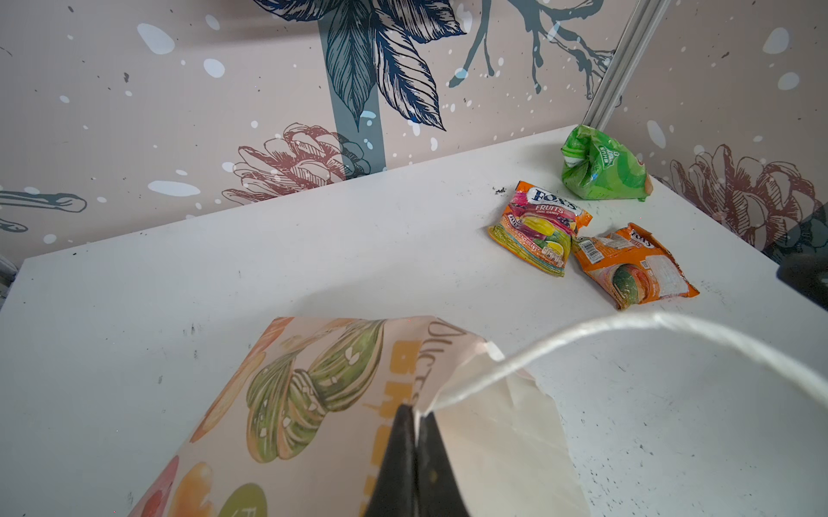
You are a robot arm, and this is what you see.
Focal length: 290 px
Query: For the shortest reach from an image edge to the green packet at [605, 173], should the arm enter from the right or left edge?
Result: Right.
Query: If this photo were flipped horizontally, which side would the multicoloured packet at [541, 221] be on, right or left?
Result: Left.
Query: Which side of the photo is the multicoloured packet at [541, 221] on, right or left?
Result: Right.
